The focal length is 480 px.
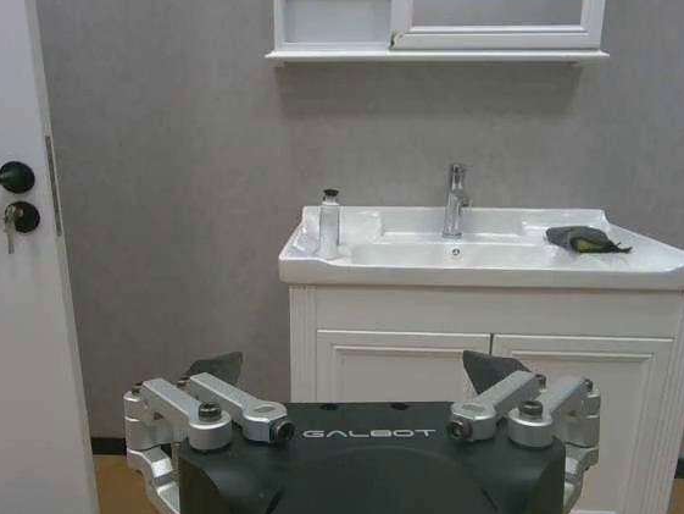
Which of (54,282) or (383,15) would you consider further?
(383,15)

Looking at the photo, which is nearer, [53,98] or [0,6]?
[0,6]

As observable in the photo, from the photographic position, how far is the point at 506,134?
1.235 meters

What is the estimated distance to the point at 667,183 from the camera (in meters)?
1.255

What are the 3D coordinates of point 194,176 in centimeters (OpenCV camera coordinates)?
(-40.1, -22.0, 128.5)

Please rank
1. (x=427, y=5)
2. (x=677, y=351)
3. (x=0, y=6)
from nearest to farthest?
(x=0, y=6) → (x=677, y=351) → (x=427, y=5)

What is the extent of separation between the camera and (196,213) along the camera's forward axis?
1311 mm

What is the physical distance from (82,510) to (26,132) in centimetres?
69.5

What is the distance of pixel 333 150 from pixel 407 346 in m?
0.590

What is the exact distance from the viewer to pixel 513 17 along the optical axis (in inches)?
43.27

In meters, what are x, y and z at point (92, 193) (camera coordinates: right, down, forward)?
(-0.697, -0.177, 1.305)

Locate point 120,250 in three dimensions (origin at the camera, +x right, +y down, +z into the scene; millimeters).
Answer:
(-634, -18, 1344)

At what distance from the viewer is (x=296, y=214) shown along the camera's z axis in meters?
1.304

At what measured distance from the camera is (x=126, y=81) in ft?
4.033

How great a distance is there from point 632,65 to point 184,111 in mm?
1140

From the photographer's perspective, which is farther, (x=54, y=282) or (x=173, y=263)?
(x=173, y=263)

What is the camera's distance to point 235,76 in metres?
1.218

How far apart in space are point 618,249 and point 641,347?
0.856 ft

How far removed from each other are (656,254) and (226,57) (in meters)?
1.090

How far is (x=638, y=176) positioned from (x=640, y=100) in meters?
0.191

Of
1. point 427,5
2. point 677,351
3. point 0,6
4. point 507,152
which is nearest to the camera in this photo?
point 0,6

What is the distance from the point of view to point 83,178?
1296 mm

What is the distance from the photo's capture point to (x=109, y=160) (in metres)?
1.282
